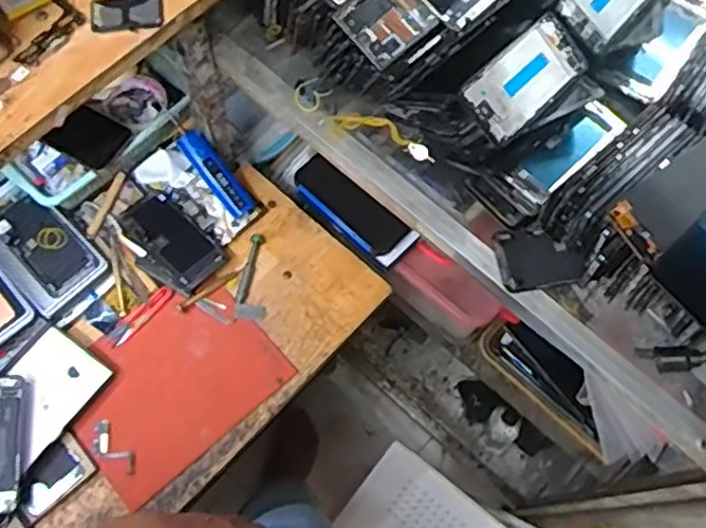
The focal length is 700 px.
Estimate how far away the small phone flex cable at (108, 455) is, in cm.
84.1
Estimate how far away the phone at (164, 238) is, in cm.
92.9
